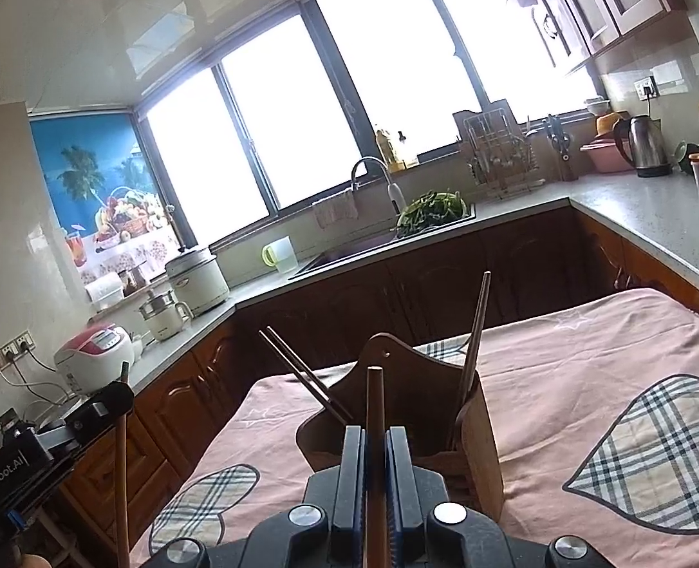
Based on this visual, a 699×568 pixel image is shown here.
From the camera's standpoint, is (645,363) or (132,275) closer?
(645,363)

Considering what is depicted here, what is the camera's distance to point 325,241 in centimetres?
209.6

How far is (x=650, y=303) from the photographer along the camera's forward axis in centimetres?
47.9

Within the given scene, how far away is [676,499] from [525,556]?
11.55 inches

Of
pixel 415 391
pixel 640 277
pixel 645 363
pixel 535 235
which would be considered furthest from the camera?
pixel 535 235

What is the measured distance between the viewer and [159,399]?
47.21 inches

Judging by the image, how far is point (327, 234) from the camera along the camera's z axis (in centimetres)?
207.7

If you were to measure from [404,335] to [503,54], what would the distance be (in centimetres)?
155.7

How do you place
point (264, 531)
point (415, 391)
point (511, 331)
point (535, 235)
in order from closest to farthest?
1. point (264, 531)
2. point (415, 391)
3. point (511, 331)
4. point (535, 235)

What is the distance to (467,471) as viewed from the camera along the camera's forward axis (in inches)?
9.65

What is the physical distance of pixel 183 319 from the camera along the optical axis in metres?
1.684

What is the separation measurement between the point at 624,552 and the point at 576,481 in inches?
3.78

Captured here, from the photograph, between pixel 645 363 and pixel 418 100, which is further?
pixel 418 100

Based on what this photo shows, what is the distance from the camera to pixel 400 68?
1.914m

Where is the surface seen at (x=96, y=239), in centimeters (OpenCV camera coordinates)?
(-138.4, -28.4, 185.5)

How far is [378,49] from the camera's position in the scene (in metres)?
1.910

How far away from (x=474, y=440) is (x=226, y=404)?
141.3cm

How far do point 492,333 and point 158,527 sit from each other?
61.6cm

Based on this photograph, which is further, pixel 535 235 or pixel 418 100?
pixel 418 100

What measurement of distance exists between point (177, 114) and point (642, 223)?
2627 millimetres

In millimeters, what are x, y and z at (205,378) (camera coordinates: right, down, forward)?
(-562, 350, 1430)

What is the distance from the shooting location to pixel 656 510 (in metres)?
0.208

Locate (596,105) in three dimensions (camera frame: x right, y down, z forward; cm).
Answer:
(118.0, -92.2, 152.9)
